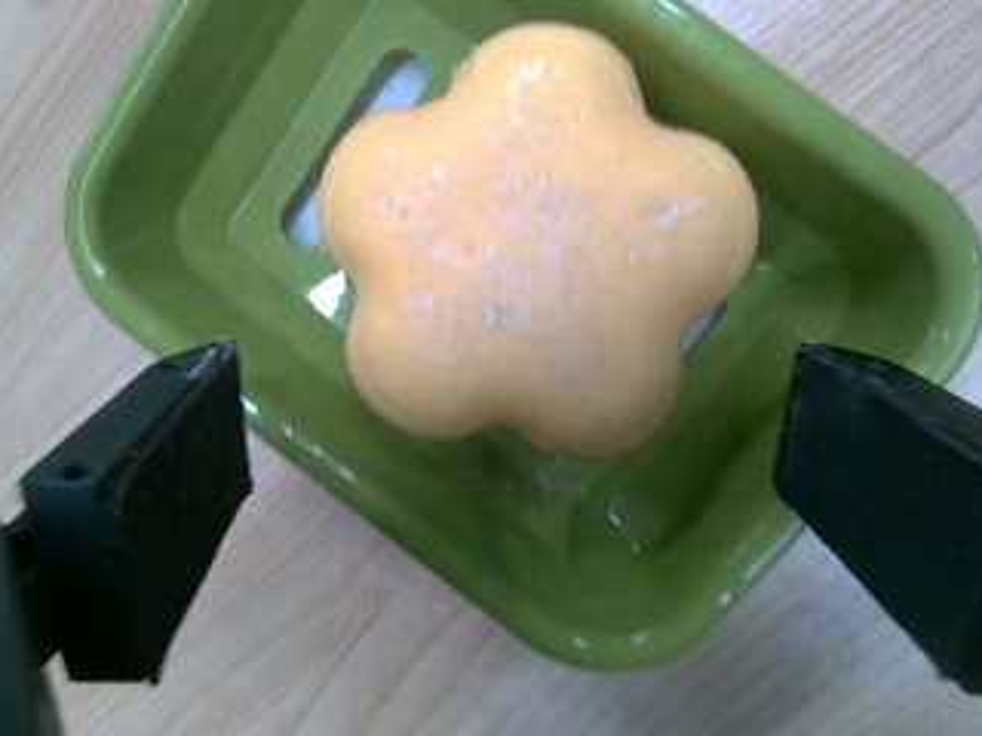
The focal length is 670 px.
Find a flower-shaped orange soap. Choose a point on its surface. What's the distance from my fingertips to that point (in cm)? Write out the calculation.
Where the fingertips would meet: at (502, 412), depth ≈ 11.4 cm
Flower-shaped orange soap: at (538, 222), depth ≈ 7.7 cm
Forward = object depth − fingertip depth = 7.7 − 11.4 = -3.7 cm
Right of the fingertips ≈ 0.1 cm
Down from the fingertips ≈ -2.4 cm
Straight-line distance = √(forward² + right² + down²) = √((-3.7)² + 0.1² + (-2.4)²) = 4.4 cm
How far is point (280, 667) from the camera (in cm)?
15.9
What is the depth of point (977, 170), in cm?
11.9
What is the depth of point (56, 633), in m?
0.066
